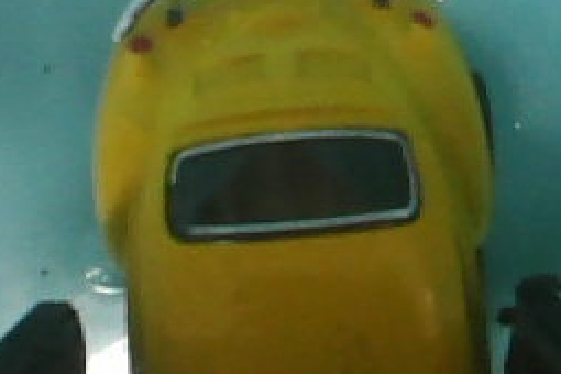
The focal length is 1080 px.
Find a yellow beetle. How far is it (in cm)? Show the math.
Position in the image: (295, 177)
Endpoints: (130, 340), (485, 316)
Size in the image = √((485 - 130)² + (340 - 316)²) = 356 px
True size ≈ 3.7 cm
Depth = focal length · true size / size in the image = 1080 · 3.7 / 356 = 11.2 cm
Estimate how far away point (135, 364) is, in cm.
11.2
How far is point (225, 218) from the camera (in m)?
0.109
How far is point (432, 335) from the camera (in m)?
0.108
